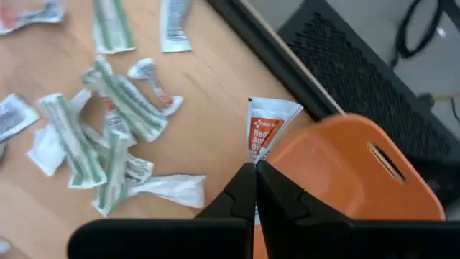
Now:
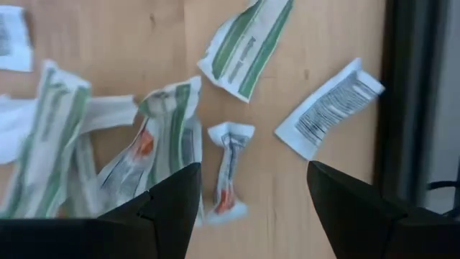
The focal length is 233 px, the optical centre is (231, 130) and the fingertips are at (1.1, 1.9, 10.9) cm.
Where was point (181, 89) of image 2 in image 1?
[96, 65]
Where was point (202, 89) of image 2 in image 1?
[108, 60]
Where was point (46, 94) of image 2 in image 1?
[49, 110]
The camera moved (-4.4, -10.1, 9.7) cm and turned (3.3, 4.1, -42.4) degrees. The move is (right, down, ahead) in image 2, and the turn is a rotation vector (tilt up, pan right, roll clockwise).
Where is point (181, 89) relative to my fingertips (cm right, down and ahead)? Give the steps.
Same point in image 1: (96, 65)
Lens distortion: small
Corrected for the turn = (96, 65) rotated by (-3.3, -4.1, 42.4) degrees = (155, -4)
Disparity in y = -4 - 89 = -93 px
Pixels from centre = -4 - 130 = -134 px
Depth = (focal length * move down - pixels from centre * move ahead) / disparity = (233 * (-10.1) - (-134) * 9.7) / (-93) = (-2353.3 - (-1299.8)) / (-93) = -1053.5 / (-93) = 11.3 cm
Right of the camera = (x - centre x) * depth / focal length = (181 - 231) * 11.3 / 233 = -2.4 cm
Down from the camera = (y - centre y) * depth / focal length = (89 - 130) * 11.3 / 233 = -2.0 cm
Offset = (right, down, depth) - fingertips = (-2.4, -2.0, 11.3) - (1.1, 1.9, 10.9) = (-3.5, -3.9, 0.4) cm
If I closed now, would that point be between the fingertips? no
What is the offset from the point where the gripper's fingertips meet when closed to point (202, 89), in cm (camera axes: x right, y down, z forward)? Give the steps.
Same point in image 1: (108, 60)
Lens distortion: small
Corrected for the turn = (108, 60) rotated by (-3.3, -4.1, 42.4) degrees = (167, 1)
Disparity in y = 1 - 89 = -88 px
Pixels from centre = 1 - 130 = -129 px
Depth = (focal length * move down - pixels from centre * move ahead) / disparity = (233 * (-10.1) - (-129) * 9.7) / (-88) = (-2353.3 - (-1251.3)) / (-88) = -1102 / (-88) = 12.5 cm
Right of the camera = (x - centre x) * depth / focal length = (202 - 231) * 12.5 / 233 = -1.6 cm
Down from the camera = (y - centre y) * depth / focal length = (89 - 130) * 12.5 / 233 = -2.2 cm
Offset = (right, down, depth) - fingertips = (-1.6, -2.2, 12.5) - (1.1, 1.9, 10.9) = (-2.7, -4.1, 1.6) cm
If I closed now, would that point be between the fingertips? no
